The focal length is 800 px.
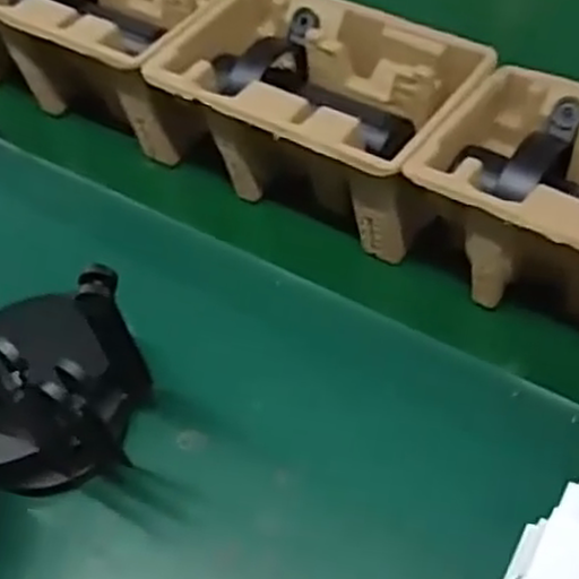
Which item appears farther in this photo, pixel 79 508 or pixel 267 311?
pixel 267 311

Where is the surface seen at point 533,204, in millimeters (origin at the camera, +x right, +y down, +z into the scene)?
(151, -51, 496)

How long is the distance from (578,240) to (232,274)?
26.3 cm

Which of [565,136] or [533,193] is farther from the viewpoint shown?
[565,136]

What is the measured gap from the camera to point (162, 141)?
718mm

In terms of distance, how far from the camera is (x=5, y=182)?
0.724 meters

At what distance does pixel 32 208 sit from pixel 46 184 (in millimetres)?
32

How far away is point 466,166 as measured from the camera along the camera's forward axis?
0.527 meters

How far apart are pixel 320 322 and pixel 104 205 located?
0.667 ft

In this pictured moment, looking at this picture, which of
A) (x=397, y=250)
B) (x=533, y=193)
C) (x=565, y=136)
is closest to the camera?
(x=533, y=193)

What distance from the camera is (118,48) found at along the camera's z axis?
26.99 inches

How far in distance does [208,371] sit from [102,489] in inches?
4.46

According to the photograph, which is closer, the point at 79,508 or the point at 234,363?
the point at 79,508

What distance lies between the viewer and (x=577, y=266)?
0.553 metres

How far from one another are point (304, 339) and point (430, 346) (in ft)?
0.303

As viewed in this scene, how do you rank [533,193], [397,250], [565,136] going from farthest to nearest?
[397,250]
[565,136]
[533,193]

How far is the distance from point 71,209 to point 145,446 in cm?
21.8

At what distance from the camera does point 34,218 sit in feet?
2.209

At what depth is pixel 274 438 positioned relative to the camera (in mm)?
546

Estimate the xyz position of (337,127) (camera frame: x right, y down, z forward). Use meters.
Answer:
(0.035, -0.107, 0.573)

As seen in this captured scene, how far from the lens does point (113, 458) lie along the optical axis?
52.6 centimetres

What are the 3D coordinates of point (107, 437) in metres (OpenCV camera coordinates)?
(-0.115, 0.097, 0.524)

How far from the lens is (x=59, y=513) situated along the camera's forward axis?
1.683ft
